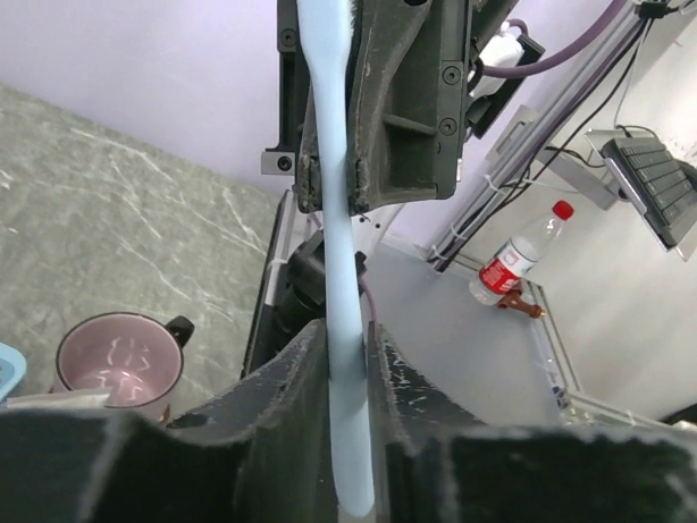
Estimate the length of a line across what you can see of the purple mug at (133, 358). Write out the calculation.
Physical span ≈ 8.9 cm
Edge pixels: (64, 338), (182, 372)
Apparent span = √((182 − 64)² + (372 − 338)²) = 123 px
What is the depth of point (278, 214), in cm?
79.5
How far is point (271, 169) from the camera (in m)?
0.20
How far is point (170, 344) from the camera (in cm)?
40.4
